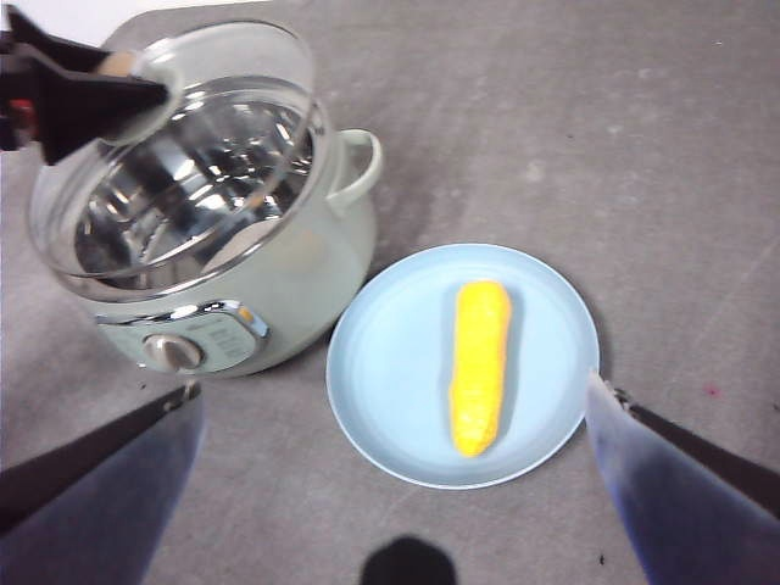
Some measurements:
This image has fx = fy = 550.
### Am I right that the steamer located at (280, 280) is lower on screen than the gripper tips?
Nope

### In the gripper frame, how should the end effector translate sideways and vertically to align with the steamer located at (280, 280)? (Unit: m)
Left 0.083 m and down 0.060 m

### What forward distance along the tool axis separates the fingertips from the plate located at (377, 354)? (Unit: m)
0.278 m

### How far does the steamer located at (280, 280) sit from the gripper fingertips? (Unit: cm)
26.6 cm

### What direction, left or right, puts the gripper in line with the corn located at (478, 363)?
Right

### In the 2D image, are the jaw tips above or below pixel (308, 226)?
Below

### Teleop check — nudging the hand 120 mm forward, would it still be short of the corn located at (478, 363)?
Yep

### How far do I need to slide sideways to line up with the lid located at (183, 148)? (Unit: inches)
Left 7.6 in

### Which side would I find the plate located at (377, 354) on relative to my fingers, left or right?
Left

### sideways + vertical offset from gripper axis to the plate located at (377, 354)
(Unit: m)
Left 0.017 m and down 0.135 m

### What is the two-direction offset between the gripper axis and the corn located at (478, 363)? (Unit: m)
Right 0.055 m and down 0.112 m

